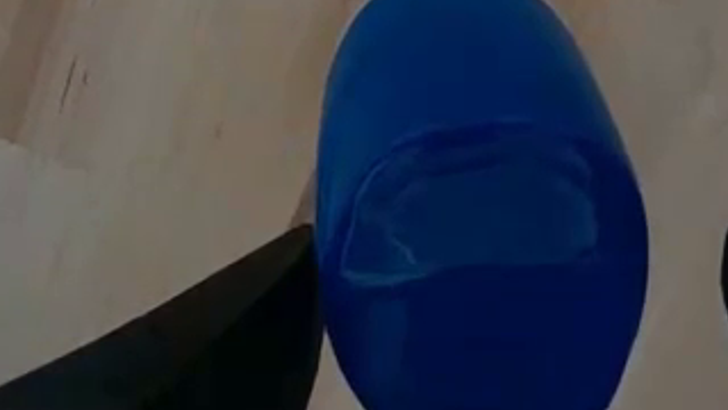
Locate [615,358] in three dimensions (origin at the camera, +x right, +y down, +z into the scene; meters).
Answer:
(0.030, 0.019, 0.087)

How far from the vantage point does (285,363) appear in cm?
9.1

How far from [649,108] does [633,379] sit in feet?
0.229

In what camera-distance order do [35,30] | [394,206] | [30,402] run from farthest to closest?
[35,30] → [394,206] → [30,402]

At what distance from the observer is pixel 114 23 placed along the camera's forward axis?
6.69 inches

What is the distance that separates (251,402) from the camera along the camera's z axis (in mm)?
82

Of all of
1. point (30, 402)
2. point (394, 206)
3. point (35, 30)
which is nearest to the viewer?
point (30, 402)

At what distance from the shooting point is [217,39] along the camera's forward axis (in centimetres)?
16.9

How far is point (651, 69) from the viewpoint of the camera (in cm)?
16.2

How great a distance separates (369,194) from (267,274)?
0.015 meters

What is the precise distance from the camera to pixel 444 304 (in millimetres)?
86

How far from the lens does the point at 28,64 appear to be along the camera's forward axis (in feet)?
0.571

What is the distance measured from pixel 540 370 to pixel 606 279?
13mm

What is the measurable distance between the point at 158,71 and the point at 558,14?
91mm

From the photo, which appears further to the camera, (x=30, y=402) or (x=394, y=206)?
(x=394, y=206)

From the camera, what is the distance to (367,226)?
8.6cm

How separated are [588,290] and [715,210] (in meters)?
0.104

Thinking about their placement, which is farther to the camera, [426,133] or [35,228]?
[35,228]

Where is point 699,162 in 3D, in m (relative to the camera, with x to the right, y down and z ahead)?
(0.080, -0.010, 0.167)

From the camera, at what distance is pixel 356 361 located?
0.295 feet

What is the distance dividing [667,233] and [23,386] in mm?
147

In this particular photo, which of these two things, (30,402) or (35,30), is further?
(35,30)

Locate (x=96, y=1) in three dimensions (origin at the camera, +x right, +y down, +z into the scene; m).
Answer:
(-0.058, -0.045, 0.169)
